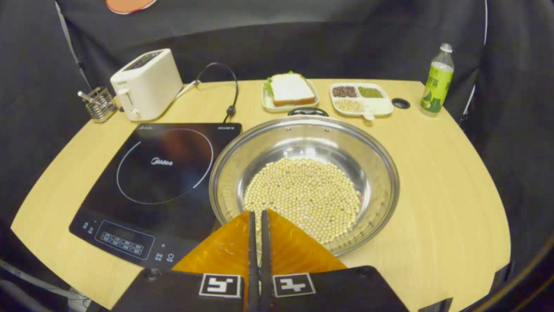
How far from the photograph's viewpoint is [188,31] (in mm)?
630

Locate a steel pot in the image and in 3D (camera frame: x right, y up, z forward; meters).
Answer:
[358,147], at (0.144, 0.013, 0.383)

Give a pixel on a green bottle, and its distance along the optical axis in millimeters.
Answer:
(438, 69), 396 millimeters

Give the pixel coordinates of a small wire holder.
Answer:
(99,103)

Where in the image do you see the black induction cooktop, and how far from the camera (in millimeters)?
(156, 175), 360 millimeters

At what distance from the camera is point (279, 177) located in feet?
1.314

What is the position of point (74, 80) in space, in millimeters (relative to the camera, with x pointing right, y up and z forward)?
(-878, 337, 624)

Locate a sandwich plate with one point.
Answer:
(289, 91)

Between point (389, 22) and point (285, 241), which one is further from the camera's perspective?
point (389, 22)

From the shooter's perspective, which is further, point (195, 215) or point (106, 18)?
point (106, 18)

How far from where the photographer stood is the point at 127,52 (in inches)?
25.71

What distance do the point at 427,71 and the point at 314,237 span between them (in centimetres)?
87.1

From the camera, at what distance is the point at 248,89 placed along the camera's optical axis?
659 mm

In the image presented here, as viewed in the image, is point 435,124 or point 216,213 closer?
point 216,213

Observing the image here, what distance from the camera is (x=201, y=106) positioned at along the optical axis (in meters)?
0.610

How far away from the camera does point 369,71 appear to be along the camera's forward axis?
75.1cm

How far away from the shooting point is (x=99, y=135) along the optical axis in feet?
1.701

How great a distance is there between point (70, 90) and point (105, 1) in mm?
488

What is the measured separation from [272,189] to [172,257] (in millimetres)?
206

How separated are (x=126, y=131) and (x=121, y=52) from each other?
451mm

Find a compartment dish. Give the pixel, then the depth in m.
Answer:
(362,98), 0.555 m

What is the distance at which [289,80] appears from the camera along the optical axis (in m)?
0.601

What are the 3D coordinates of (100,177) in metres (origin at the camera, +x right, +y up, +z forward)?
(-0.346, -0.064, 0.347)
